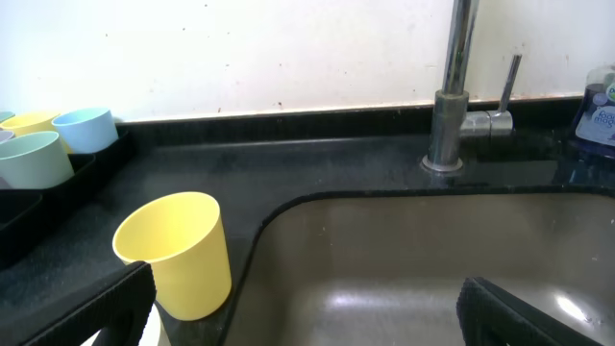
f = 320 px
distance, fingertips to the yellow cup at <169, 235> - 20.2 cm.
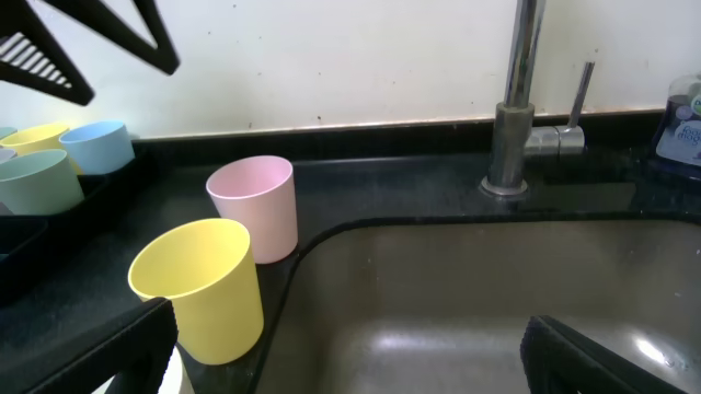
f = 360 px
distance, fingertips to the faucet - 32.1 cm.
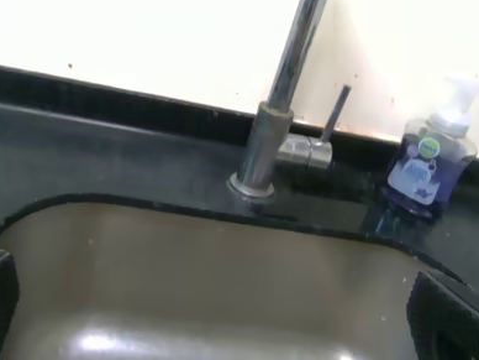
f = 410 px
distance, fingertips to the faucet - 30.4 cm.
